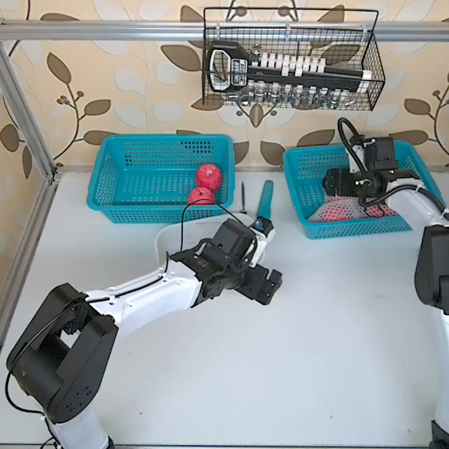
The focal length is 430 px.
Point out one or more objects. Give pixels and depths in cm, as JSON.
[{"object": "black white tool set", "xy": [231, 66], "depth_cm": 85.1}, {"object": "teal knife sheath", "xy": [267, 196], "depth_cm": 117.2}, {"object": "back black wire basket", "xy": [277, 59], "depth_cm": 82.8}]
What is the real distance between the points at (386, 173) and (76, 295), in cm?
63.1
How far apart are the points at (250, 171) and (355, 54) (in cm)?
43.4
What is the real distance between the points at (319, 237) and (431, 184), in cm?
30.5
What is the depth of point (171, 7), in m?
0.918
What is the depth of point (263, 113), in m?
1.126
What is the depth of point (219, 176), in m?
1.147
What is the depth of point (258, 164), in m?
1.263
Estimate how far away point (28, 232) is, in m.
1.160
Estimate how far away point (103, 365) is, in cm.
48.0
